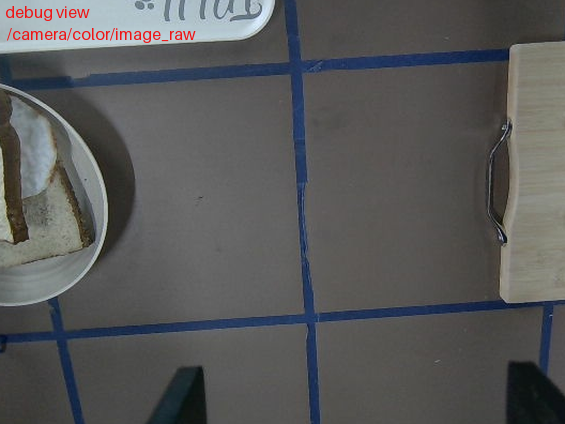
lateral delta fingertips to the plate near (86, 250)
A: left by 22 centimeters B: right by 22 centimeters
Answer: A
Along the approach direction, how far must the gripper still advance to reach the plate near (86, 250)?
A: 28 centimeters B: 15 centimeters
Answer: A
